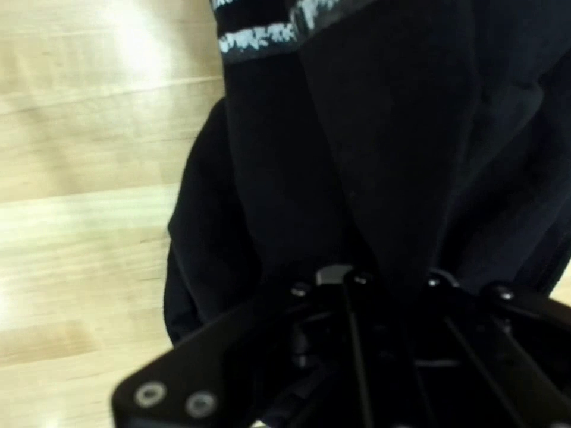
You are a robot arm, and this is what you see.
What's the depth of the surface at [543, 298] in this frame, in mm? ~117 mm
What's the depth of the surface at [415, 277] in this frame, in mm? ~122 mm
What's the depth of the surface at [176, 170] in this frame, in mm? ~230 mm
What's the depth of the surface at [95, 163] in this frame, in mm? ~222 mm
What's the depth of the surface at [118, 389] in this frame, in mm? ~84 mm
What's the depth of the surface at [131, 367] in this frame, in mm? ~276 mm
